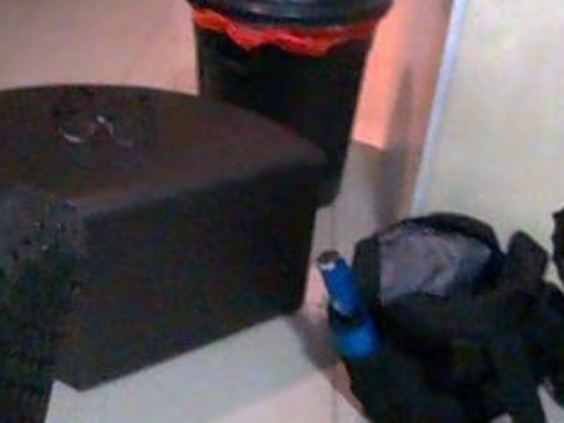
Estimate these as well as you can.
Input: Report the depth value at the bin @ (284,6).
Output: The depth is 40.8 inches.
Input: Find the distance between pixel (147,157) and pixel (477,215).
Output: About 19.0 inches.
